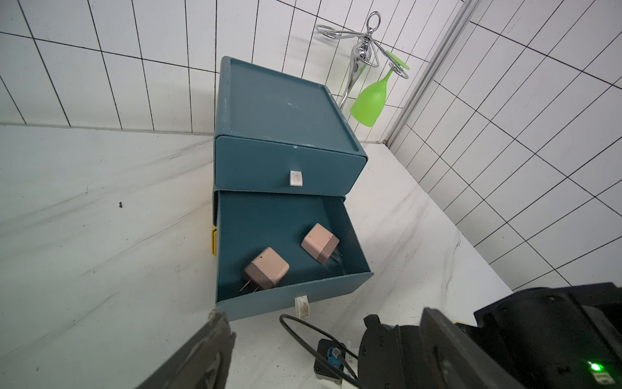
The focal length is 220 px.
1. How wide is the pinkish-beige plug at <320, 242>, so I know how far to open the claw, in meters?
0.05 m
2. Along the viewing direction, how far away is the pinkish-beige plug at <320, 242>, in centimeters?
34 cm
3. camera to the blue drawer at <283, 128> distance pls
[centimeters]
27 cm
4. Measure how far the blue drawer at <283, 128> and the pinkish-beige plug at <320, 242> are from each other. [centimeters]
17 cm
